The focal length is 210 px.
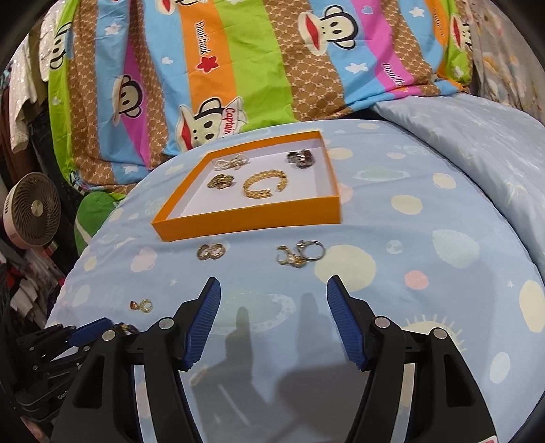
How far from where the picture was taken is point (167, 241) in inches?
9.09

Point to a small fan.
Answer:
(32, 210)

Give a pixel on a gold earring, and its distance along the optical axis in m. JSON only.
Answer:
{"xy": [141, 306], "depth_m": 0.171}

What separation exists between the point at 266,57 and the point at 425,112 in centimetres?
44.2

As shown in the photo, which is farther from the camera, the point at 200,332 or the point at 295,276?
the point at 295,276

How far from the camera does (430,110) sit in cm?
31.1

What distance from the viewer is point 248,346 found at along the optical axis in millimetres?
127

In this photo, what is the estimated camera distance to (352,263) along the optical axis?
15.5cm

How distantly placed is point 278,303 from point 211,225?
0.105m

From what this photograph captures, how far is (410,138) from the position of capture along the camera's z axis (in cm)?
30.5

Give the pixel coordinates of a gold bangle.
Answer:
(262, 186)

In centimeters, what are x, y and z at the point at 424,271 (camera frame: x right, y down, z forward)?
(11.6, 3.2, 12.9)

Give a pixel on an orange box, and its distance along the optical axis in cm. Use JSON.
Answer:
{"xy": [245, 218], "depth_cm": 19.6}

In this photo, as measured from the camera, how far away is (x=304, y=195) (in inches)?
9.38

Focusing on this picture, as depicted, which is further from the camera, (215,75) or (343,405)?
(215,75)

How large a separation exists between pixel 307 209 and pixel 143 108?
29.75 inches

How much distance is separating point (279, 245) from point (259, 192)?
94mm

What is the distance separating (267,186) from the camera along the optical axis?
272mm

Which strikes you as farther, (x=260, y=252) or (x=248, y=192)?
(x=248, y=192)

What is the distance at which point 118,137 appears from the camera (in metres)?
0.513

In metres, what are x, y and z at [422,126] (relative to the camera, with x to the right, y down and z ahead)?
(0.261, -0.182, 0.269)
